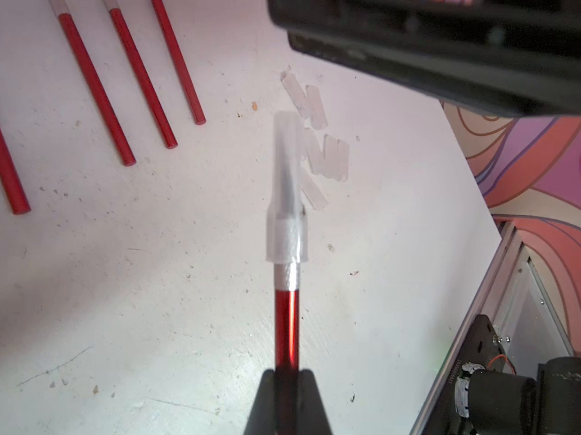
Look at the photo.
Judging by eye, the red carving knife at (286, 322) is nine centimetres from the camera.
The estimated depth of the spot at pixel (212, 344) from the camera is twenty centimetres.
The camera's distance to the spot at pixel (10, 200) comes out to fifteen centimetres.
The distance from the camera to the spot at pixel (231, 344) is twenty-one centimetres.
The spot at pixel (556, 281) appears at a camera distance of fifty-two centimetres.
